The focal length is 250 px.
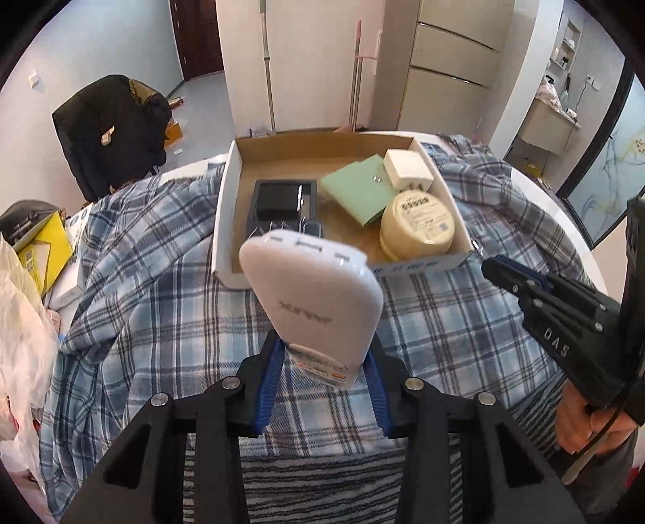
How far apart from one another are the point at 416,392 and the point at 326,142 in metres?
0.295

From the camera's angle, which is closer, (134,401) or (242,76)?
(134,401)

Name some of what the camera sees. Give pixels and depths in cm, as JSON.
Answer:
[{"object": "shallow cardboard box", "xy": [227, 198], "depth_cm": 23.0}, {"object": "plaid cloth", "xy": [153, 290], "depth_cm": 19.9}, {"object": "long white plastic remote control", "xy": [312, 294], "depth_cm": 7.1}]

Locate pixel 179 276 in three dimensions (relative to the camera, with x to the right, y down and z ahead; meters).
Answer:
(-0.143, 0.004, 0.219)

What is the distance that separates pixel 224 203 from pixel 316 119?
5.122 feet

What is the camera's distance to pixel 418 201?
219 millimetres

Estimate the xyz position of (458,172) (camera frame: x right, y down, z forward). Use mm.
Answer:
(192, -140, 292)

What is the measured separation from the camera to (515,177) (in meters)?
0.353

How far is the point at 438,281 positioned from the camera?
235 millimetres

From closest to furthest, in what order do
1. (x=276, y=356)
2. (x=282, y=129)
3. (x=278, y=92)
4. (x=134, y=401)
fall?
(x=276, y=356) → (x=134, y=401) → (x=278, y=92) → (x=282, y=129)

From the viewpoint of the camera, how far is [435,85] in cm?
86.4

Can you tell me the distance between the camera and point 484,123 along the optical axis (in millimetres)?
1210

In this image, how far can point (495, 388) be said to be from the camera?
17.9cm

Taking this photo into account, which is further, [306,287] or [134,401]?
[134,401]

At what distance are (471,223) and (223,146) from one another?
1766 mm

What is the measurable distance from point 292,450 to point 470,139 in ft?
5.518

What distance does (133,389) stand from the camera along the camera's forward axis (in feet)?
0.519

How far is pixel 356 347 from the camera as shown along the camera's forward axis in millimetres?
90
